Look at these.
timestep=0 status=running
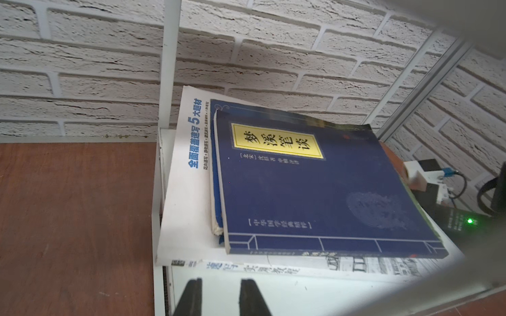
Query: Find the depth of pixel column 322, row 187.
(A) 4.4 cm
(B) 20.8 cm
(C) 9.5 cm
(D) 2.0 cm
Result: B
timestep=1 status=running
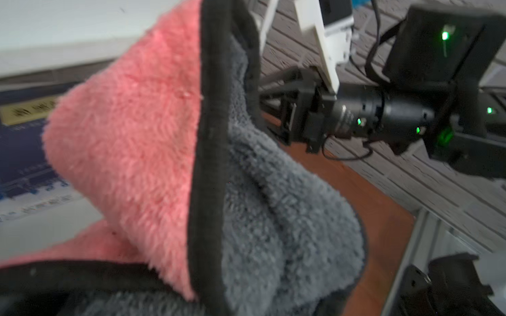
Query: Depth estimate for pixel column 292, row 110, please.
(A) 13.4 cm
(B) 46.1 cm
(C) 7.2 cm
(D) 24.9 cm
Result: D
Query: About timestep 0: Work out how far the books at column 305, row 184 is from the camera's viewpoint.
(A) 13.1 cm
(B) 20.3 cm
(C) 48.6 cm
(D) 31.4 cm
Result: B
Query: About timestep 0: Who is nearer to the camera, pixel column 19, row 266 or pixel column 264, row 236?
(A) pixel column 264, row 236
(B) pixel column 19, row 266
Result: A
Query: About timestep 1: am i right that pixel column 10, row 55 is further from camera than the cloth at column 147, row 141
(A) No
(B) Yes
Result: B
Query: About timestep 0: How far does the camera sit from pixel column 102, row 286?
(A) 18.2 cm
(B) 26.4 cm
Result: B
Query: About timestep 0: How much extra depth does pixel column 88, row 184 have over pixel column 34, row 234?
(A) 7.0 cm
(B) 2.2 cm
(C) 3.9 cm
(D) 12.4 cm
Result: A
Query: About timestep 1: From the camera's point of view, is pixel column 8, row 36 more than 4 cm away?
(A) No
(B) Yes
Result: B
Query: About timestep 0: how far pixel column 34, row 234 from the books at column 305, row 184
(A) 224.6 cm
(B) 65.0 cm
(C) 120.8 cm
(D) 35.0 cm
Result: D
